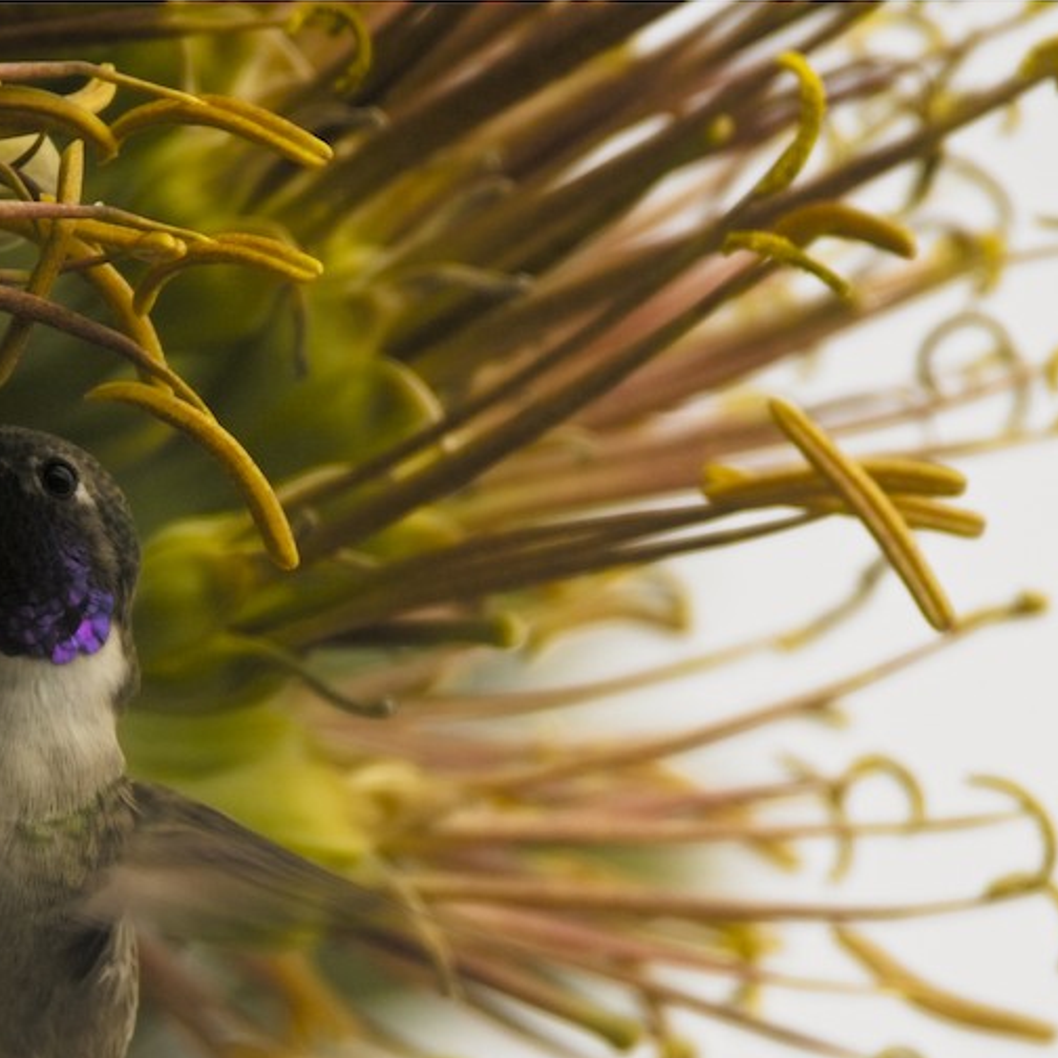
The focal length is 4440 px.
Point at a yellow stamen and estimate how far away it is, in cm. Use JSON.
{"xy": [939, 993], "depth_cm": 45.1}
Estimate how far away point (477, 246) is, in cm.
41.5
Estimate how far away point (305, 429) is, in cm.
39.8
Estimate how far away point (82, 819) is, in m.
0.369
